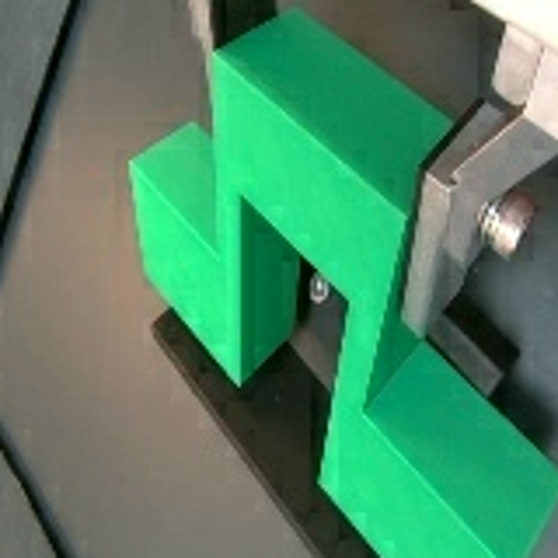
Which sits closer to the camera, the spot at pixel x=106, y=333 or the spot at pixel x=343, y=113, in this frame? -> The spot at pixel x=343, y=113 is the nearer one.
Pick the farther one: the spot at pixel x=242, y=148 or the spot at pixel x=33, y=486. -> The more distant is the spot at pixel x=33, y=486.
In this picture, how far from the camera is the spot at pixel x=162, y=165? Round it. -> It's 21cm away.
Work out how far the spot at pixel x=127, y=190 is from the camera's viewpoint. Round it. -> Its depth is about 30cm.
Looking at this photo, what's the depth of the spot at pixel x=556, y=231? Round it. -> 19cm.
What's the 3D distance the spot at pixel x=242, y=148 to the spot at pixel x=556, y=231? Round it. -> It's about 12cm.
